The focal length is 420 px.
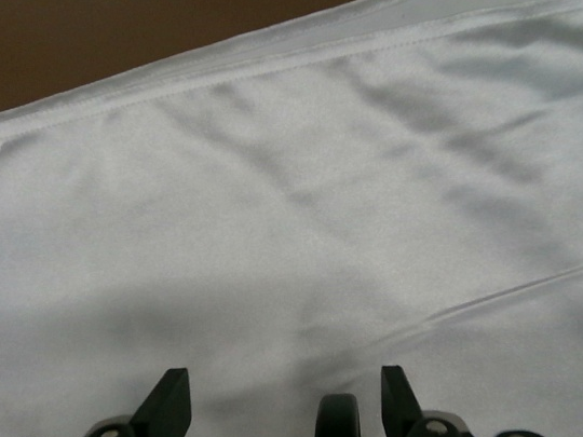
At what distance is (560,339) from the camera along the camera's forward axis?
19.5 centimetres

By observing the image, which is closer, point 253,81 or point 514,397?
point 514,397

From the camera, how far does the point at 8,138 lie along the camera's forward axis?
25.0cm

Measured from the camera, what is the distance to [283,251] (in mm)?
220

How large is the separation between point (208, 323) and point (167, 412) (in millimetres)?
92

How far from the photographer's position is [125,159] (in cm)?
23.8

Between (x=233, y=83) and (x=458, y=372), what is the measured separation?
192 mm

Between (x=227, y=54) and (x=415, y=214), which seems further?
(x=227, y=54)

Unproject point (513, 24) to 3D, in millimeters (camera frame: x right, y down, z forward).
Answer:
(115, -101, 211)

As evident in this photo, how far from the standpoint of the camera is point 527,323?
0.198m

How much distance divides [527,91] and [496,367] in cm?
14.0

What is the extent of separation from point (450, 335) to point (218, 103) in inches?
6.80

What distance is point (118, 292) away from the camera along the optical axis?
9.12 inches

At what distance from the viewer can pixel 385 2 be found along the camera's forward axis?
22.3cm

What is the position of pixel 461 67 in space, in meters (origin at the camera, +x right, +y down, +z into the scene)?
(0.088, -0.079, 0.214)

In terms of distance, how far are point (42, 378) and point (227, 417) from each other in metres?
0.106

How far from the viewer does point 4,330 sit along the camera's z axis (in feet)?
0.786

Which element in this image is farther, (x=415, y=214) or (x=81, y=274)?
(x=81, y=274)

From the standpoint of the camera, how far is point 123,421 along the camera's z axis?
0.118 metres

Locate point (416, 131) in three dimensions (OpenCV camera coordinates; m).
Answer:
(0.065, -0.045, 0.214)
